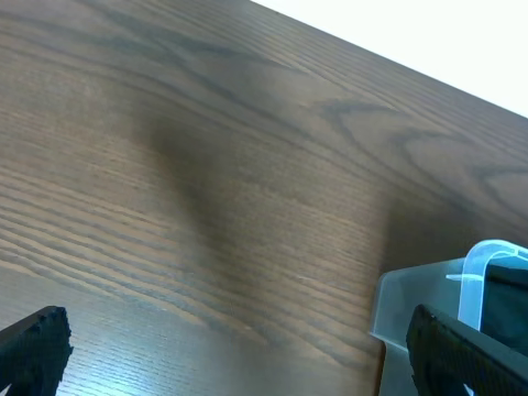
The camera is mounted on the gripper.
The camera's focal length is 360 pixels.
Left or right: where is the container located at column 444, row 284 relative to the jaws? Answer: I'm going with right.
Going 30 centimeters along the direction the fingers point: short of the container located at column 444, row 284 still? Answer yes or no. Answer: no
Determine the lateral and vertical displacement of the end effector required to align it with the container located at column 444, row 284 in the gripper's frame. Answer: Go 15.6 centimeters right and 9.7 centimeters down.
